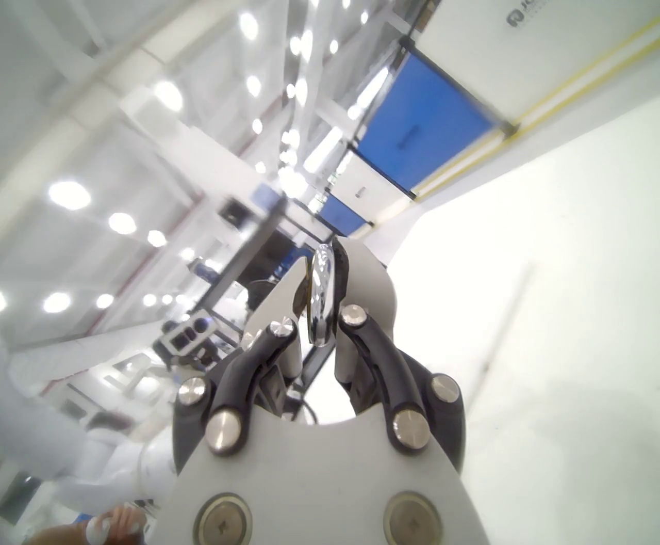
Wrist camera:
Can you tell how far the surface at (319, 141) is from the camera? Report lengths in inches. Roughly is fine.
The surface at (319, 141) sits about 257 inches away.
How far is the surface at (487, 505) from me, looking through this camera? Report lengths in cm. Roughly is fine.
It's about 16 centimeters away.
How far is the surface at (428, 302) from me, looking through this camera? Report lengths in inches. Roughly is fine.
Roughly 16 inches.
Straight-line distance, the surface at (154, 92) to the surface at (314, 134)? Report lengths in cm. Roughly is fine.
approx 405 centimeters
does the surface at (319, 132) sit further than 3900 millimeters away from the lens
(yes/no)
yes
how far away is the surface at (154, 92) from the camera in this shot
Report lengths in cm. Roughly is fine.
That's 297 centimeters.
